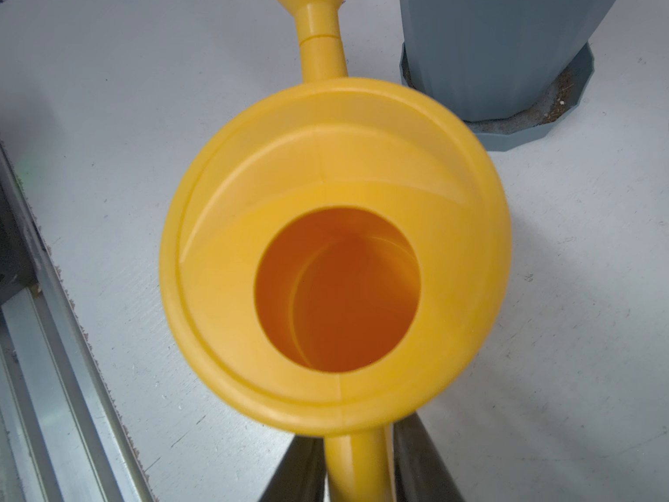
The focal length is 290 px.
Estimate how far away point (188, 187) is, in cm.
7.6
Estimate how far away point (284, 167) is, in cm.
7.6
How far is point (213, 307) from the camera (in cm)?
6.9
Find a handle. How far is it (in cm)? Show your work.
Location: (355, 450)
Endpoints: (326, 465), (393, 462)
Size in the image = sqrt((393 - 326)^2 + (465 - 462)^2) = 67 px
True size: about 1.5 cm
Distance = focal length * true size / size in the image = 290 * 1.5 / 67 = 6.5 cm
